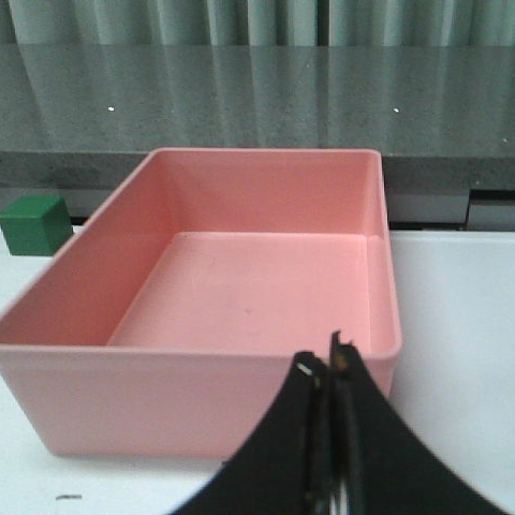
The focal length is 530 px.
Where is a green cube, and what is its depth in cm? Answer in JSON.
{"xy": [35, 222], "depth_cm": 55.0}
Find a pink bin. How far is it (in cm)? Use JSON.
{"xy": [224, 262], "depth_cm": 55.0}
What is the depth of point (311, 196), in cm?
57.4
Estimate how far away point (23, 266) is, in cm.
55.8
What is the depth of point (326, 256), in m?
0.56
